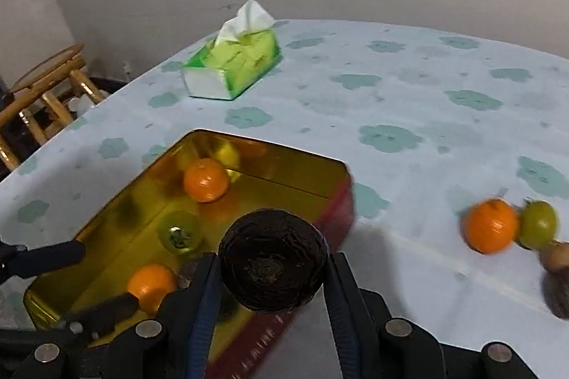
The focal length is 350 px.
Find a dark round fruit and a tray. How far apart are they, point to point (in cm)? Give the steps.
Dark round fruit: at (273, 257), depth ≈ 11.7 cm
Tray: at (270, 175), depth ≈ 31.8 cm
Difference in the image plane ≈ 2.7 cm
Depth difference = 31.8 - 11.7 = 20.1 cm
Straight-line distance = sqrt(difference in the image plane^2 + depth difference^2) = sqrt(2.7^2 + 20.1^2) = 20.3 cm
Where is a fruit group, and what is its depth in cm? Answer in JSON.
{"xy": [490, 224], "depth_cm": 20.3}
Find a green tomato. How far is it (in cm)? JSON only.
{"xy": [537, 219], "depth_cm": 19.2}
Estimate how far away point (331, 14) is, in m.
0.878
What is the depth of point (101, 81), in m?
2.360
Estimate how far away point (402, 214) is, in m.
0.264
